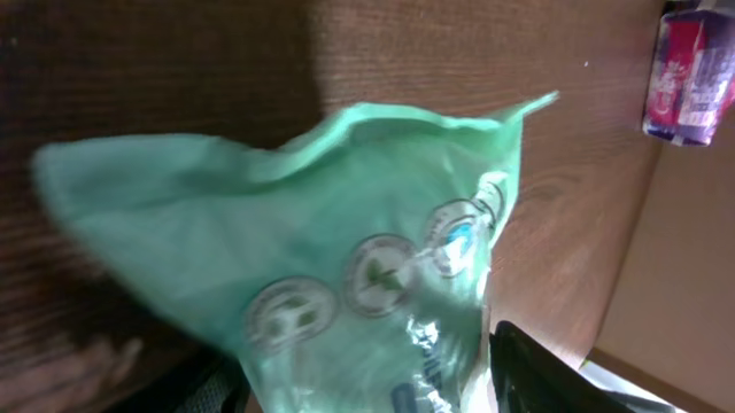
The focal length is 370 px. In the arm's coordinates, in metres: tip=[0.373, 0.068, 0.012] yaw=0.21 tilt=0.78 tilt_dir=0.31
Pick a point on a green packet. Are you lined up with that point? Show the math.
Green packet: at (302, 250)
Spot straight below the gripper: (363, 341)
Offset right in the image ≈ -0.013 m
Offset up in the image ≈ 0.029 m
Image right, in the arm's axes = (cos(yaw), sin(yaw)) = (cos(0.21), sin(0.21)) = (0.978, 0.208)
Image up, in the arm's axes = (-sin(yaw), cos(yaw)) = (-0.208, 0.978)
Move = offset right × image right + offset up × image up = -0.013 × (0.978, 0.208) + 0.029 × (-0.208, 0.978) = (-0.019, 0.026) m
Target = tip + move = (0.373, 0.068) + (-0.019, 0.026) = (0.354, 0.094) m
Distance to move = √((-0.019)² + 0.026²) = 0.032 m
Lined up (within 0.02 m)? 0.032 ≥ 0.02, so no
